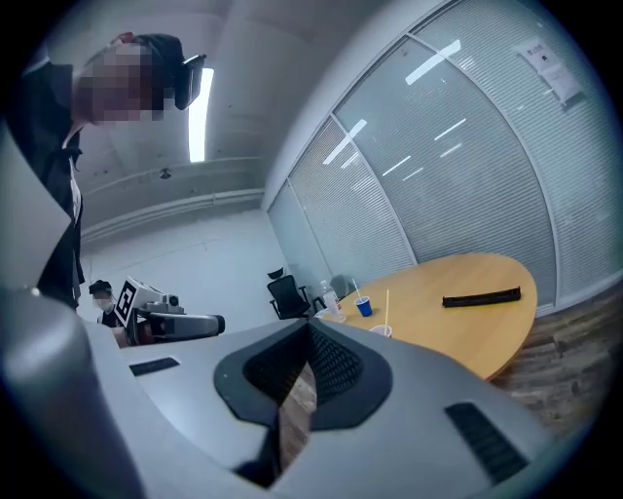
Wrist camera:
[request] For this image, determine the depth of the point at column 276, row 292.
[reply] about 2.64 m
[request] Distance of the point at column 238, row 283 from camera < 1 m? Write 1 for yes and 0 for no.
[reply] 0
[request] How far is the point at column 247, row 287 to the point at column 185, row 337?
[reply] about 2.77 m
